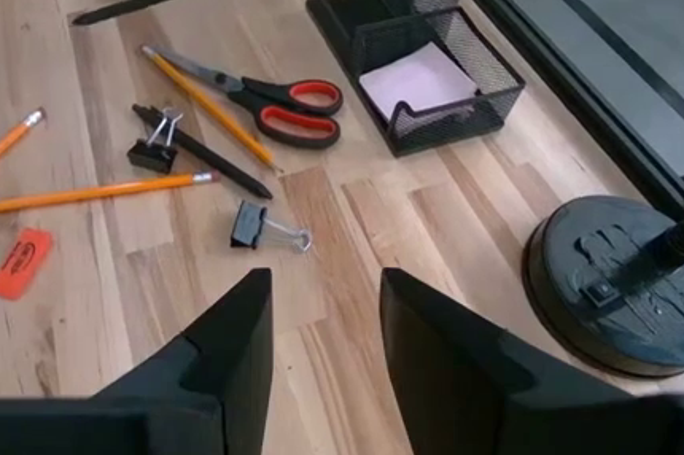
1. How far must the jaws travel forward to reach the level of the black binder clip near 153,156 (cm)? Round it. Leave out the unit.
28
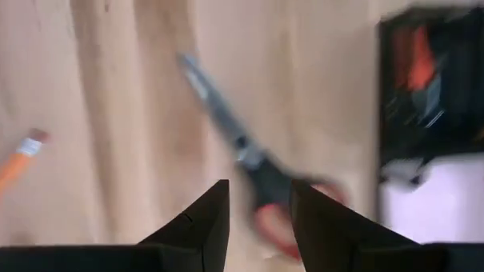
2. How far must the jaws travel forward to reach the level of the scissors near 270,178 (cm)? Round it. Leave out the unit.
8
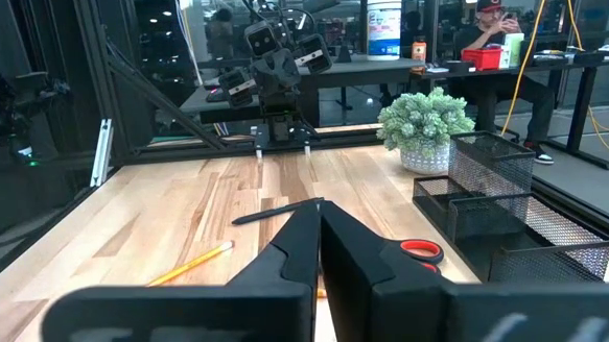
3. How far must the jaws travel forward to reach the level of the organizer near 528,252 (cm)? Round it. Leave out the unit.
16
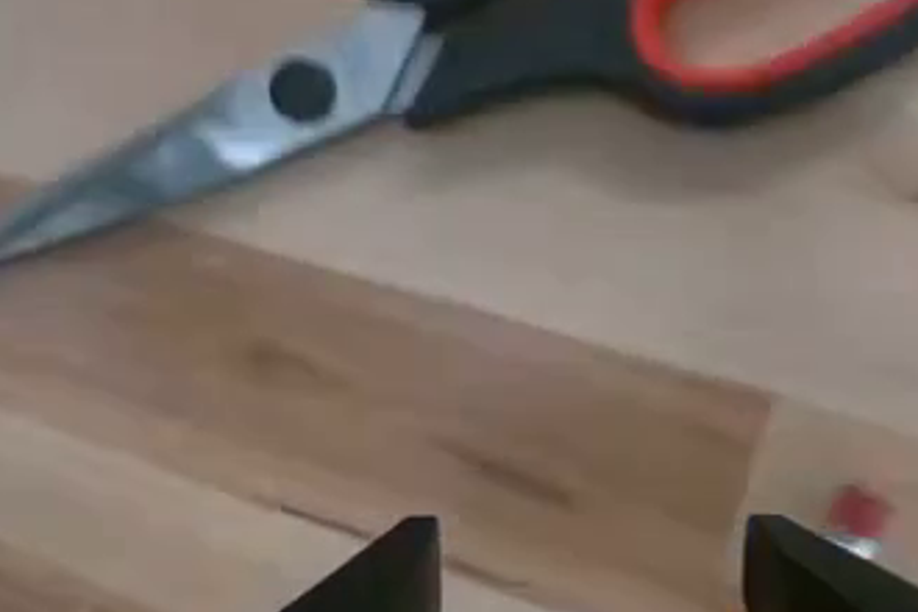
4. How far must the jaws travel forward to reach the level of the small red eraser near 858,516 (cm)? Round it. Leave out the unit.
2
